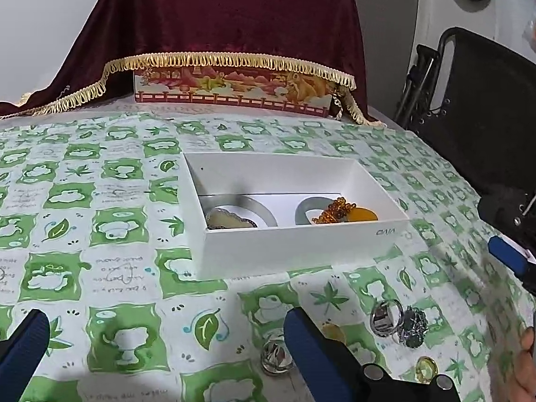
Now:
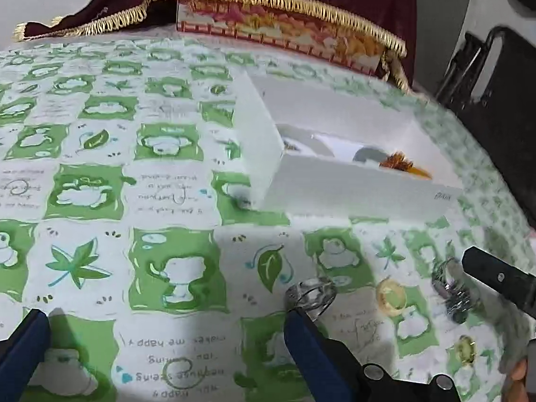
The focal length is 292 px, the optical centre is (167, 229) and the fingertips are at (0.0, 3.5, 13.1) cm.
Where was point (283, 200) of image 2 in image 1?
[219, 269]
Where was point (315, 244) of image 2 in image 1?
[251, 303]
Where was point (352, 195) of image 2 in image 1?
[286, 253]
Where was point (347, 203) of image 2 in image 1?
[283, 260]
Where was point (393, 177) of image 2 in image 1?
[325, 229]
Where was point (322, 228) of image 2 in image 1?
[258, 287]
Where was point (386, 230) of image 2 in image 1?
[328, 276]
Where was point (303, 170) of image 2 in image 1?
[230, 244]
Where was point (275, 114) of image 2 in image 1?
[215, 185]
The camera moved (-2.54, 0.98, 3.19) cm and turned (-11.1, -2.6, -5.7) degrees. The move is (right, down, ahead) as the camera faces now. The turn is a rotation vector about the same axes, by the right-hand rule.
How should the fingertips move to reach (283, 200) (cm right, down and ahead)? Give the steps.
Same point in image 1: (219, 269)
Lens distortion: too large to triangulate
Estimated depth ~ 15.6 cm
Right of the camera ~ 6.6 cm
Down from the camera ~ -1.6 cm
Offset = (right, down, depth) - fingertips = (6.6, -1.6, 15.6) - (0.0, 3.5, 13.1) = (6.6, -5.1, 2.5) cm
Between the fingers? no
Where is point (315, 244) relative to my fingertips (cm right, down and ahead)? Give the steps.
Same point in image 1: (251, 303)
Lens distortion: too large to triangulate
Estimated depth ~ 15.2 cm
Right of the camera ~ 8.5 cm
Down from the camera ~ 0.9 cm
Offset = (right, down, depth) - fingertips = (8.5, 0.9, 15.2) - (0.0, 3.5, 13.1) = (8.5, -2.6, 2.1) cm
Between the fingers? no
